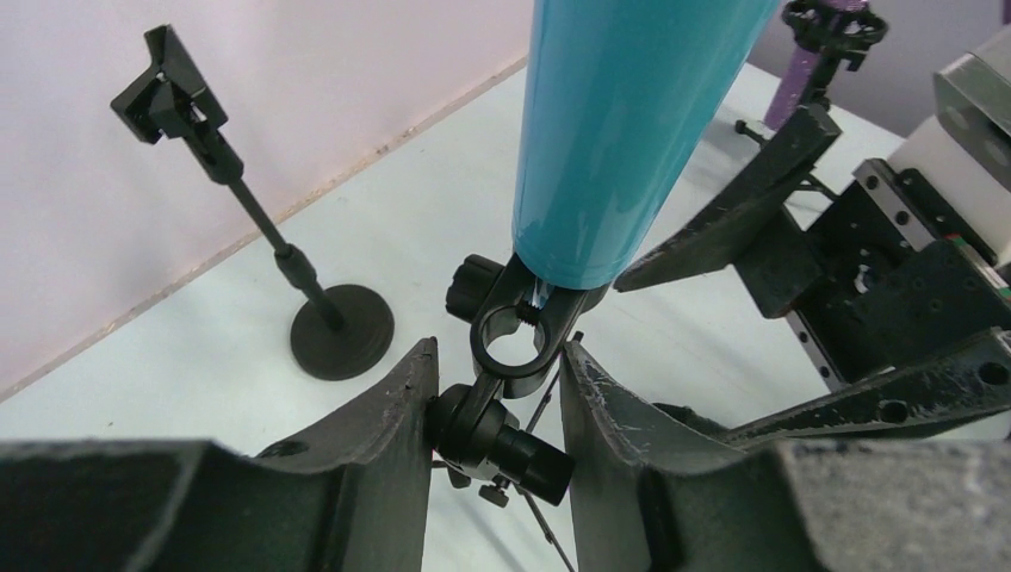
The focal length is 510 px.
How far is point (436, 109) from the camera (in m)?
0.741
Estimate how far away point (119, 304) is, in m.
0.586
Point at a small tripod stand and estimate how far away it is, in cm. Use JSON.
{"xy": [166, 106], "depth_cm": 28.0}
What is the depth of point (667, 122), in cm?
7.6
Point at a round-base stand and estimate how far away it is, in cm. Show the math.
Position in the image: (339, 354)
Opposite edges: (298, 363), (385, 303)
Apparent size = √((385 - 298)² + (363 - 303)²) = 106 px
Real size ≈ 10.7 cm
Depth = focal length · real size / apparent size = 510 · 10.7 / 106 = 51.5 cm
